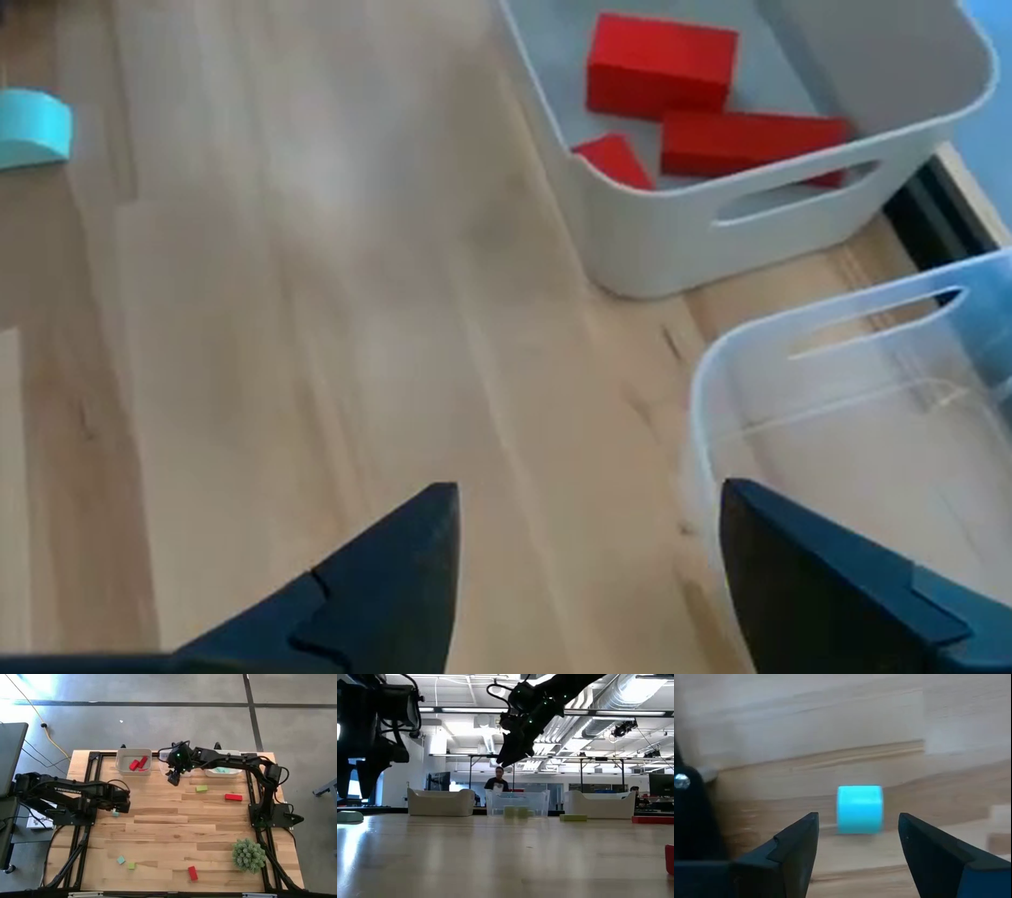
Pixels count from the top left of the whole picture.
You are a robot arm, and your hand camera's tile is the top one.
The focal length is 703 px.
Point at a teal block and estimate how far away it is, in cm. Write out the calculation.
Location: (26, 130)
Endpoints: (24, 166), (32, 89)
Size in the image = √((32 − 24)² + (166 − 89)²) = 77 px
True size ≈ 3.5 cm
Distance = focal length × true size ÷ size in the image = 703 × 3.5 ÷ 77 = 32.0 cm
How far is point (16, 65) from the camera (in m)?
0.344
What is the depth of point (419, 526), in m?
0.089
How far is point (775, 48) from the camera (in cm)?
32.6
